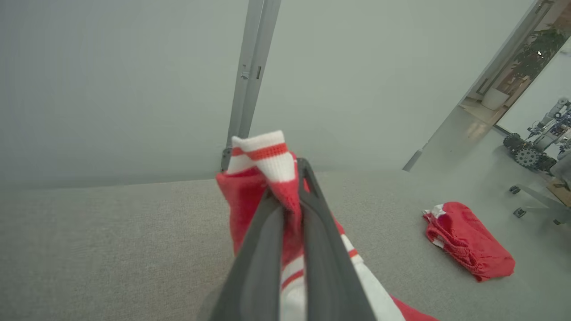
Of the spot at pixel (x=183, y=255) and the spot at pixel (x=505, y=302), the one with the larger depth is the spot at pixel (x=505, y=302).
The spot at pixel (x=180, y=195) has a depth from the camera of 34 centimeters.
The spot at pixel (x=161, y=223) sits 30 centimeters from the camera.
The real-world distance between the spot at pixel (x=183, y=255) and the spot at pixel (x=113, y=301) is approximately 8 centimeters.
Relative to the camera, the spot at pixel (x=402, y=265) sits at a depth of 37 centimeters.
